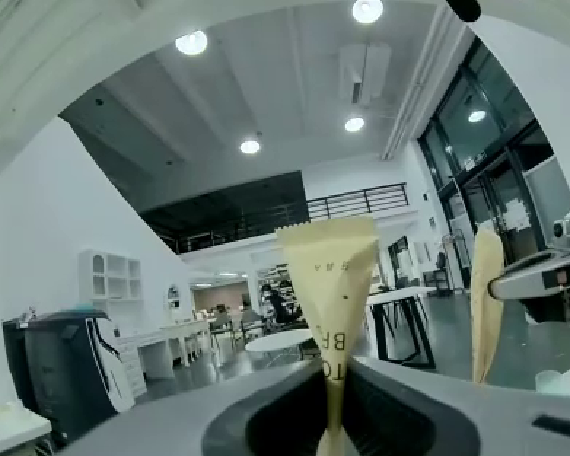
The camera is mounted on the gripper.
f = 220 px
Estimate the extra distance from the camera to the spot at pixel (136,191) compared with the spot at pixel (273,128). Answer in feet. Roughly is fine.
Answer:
4ft
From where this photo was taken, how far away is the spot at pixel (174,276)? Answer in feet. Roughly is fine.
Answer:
15ft
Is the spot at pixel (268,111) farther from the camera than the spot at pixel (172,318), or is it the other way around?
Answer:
the spot at pixel (268,111)
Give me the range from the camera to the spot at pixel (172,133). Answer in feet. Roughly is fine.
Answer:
21ft
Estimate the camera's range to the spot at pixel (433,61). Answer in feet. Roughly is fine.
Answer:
11ft
